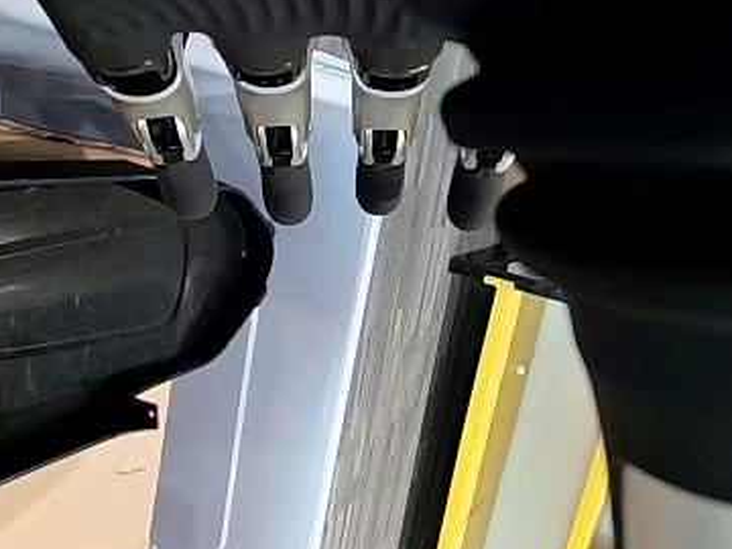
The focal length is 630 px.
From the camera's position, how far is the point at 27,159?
11.84 inches

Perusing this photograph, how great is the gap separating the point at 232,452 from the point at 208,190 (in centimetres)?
34.5

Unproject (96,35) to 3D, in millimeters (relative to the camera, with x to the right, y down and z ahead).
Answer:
(-42, -37, 101)

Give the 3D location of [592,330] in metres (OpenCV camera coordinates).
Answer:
(0.022, 0.006, 0.064)

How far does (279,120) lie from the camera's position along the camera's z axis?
15.6cm

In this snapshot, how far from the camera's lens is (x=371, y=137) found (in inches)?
6.51

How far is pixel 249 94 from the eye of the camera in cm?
14.6

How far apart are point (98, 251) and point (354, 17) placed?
29.1 centimetres

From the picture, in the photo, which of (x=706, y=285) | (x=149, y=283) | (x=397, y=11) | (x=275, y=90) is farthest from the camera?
(x=149, y=283)

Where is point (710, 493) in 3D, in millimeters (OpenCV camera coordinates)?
(32, 21, 61)

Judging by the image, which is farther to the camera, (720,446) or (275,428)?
(275,428)

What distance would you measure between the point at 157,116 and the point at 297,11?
0.061 m

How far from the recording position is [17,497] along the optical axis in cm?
32.9

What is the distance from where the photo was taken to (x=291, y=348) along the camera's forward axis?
44.8cm

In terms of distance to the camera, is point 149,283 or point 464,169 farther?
point 149,283

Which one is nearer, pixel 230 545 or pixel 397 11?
pixel 397 11

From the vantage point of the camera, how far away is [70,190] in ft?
1.058

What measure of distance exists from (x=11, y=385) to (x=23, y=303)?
0.043 m

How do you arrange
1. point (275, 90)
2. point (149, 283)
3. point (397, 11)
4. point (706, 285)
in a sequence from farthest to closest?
1. point (149, 283)
2. point (275, 90)
3. point (397, 11)
4. point (706, 285)

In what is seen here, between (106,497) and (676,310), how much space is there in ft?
1.343

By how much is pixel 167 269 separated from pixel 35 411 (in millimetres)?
110

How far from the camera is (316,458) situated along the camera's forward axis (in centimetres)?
45.0

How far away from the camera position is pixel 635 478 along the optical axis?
0.219 feet
